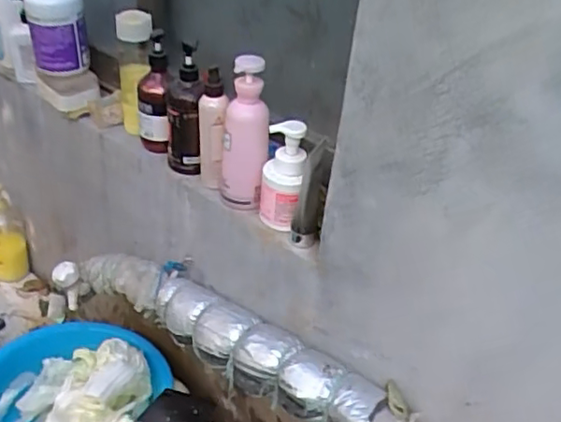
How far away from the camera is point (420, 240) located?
0.702 m

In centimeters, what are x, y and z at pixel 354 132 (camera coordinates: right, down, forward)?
(8.4, -8.9, 71.0)

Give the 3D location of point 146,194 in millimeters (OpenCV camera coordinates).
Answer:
(-228, -29, 1059)

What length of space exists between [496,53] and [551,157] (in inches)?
4.18

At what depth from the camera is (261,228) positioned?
0.919 meters

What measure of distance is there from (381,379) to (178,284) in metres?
0.368

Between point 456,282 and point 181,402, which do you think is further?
point 181,402

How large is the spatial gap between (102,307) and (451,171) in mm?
987

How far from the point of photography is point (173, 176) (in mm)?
1016

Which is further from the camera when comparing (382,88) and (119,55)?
(119,55)

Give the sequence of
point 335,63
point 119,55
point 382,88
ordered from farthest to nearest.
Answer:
1. point 119,55
2. point 335,63
3. point 382,88

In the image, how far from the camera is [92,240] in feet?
4.005

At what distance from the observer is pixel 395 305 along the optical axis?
785mm

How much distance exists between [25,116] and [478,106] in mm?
956

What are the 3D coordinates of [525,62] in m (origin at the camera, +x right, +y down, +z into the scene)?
(0.214, -0.130, 0.555)

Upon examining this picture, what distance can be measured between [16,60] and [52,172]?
0.751 feet

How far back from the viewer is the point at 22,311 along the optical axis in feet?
4.681

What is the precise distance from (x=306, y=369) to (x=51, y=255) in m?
0.795

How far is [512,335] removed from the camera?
686 mm

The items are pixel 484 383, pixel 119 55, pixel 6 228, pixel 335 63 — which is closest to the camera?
pixel 484 383

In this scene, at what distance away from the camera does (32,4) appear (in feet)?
3.681

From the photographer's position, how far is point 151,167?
3.453 ft

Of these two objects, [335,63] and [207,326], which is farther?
[207,326]
